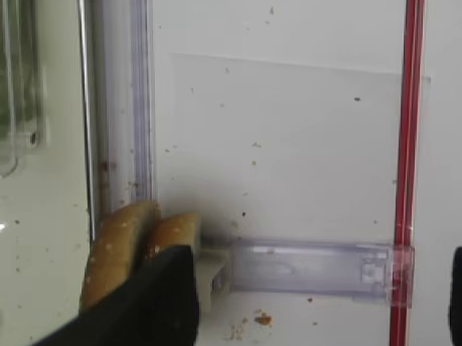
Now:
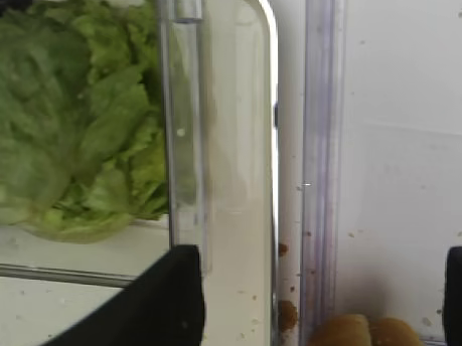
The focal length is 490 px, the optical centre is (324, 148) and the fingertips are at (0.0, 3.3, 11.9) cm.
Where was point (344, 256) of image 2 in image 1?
[163, 170]
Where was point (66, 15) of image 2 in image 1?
out of view
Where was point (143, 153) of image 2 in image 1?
out of view
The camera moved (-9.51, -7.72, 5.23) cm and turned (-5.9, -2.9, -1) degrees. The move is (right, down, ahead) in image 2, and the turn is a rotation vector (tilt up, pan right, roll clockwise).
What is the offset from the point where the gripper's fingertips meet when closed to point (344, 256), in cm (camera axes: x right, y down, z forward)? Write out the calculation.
In image 1: (163, 170)
Lens distortion: small
With the camera's turn undone = (163, 170) rotated by (5.9, 2.9, 1) degrees = (190, 117)
Shift in x = 190 - 344 = -154 px
Pixels from centre = 190 - 324 = -134 px
Depth = (focal length * move right - pixels from centre * move ahead) / shift = (490 * (-9.51) - (-134) * 5.23) / (-154) = (-4659.9 - (-700.82)) / (-154) = -3959.08 / (-154) = 25.7 cm
Right of the camera = (x - centre x) * depth / focal length = (344 - 324) * 25.7 / 490 = 1.0 cm
Down from the camera = (y - centre y) * depth / focal length = (256 - 148) * 25.7 / 490 = 5.7 cm
From the fingertips = (right, down, depth) - fingertips = (1.0, 5.7, 25.7) - (0.0, 3.3, 11.9) = (1.0, 2.4, 13.8) cm
Is that point where the fingertips would close? no
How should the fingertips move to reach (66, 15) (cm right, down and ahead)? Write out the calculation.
In image 1: out of view, so can't triangulate
Depth ~ 22.7 cm
Right of the camera ~ -11.8 cm
Down from the camera ~ -6.1 cm
From the fingertips = (right, down, depth) - fingertips = (-11.8, -6.1, 22.7) - (0.0, 3.3, 11.9) = (-11.8, -9.4, 10.8) cm
Is that point where the fingertips would close? no
